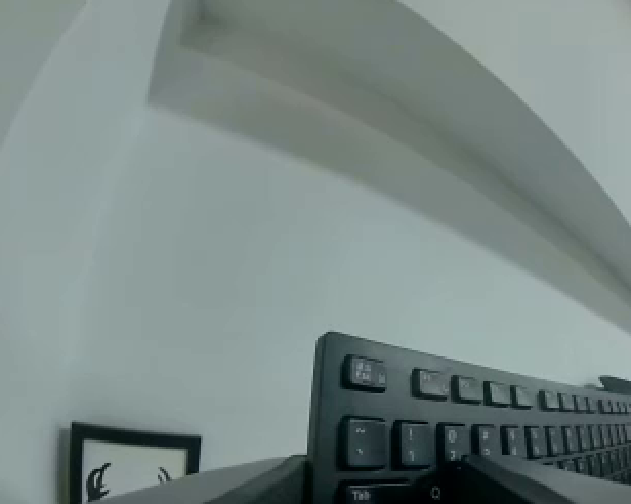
* **range to the surface at (414,406) (inches):** 4
* **the surface at (396,134) distance from viewpoint (inches):** 18
* **Distance (the surface at (296,279), the surface at (414,406)) (inches):** 12
